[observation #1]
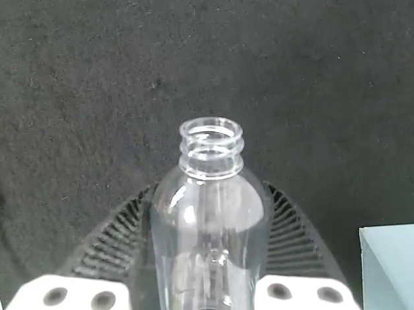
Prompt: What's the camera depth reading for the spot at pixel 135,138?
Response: 9.2 inches

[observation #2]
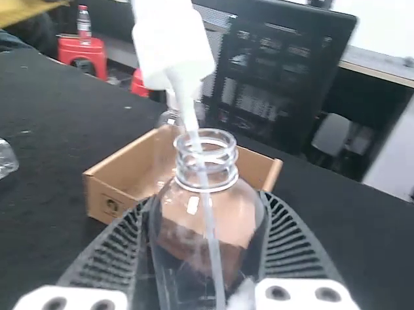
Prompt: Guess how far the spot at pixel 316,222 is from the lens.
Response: 13.0 inches

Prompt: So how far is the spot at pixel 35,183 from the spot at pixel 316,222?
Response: 11.9 inches

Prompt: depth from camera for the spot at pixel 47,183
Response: 12.2 inches

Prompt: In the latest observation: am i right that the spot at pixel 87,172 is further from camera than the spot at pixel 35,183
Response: no

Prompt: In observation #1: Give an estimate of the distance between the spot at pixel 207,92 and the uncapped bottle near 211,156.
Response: 5.3 inches

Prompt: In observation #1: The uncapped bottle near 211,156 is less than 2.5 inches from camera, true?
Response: no

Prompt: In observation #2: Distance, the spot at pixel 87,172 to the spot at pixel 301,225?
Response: 8.2 inches

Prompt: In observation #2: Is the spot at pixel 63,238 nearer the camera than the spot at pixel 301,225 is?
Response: no

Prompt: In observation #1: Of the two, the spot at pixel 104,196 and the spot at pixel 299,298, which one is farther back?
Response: the spot at pixel 104,196

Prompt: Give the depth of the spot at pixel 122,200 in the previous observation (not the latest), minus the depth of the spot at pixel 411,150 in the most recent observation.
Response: -44.1 inches

